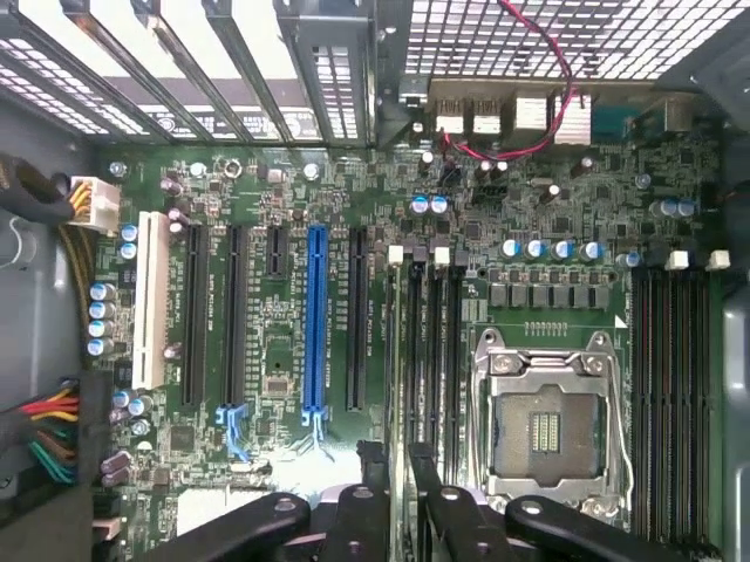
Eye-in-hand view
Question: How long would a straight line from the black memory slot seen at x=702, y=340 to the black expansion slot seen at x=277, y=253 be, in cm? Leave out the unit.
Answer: 21.8

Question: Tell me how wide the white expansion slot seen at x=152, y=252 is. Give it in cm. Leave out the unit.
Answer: 1.4

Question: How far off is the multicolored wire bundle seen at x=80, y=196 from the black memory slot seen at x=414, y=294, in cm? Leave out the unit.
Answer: 16.2

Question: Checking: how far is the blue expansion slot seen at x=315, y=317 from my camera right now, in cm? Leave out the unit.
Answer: 22.7

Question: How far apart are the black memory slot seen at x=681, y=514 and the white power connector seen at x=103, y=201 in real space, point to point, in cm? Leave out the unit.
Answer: 32.0

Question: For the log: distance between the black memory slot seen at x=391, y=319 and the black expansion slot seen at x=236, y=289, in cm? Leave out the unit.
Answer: 7.8

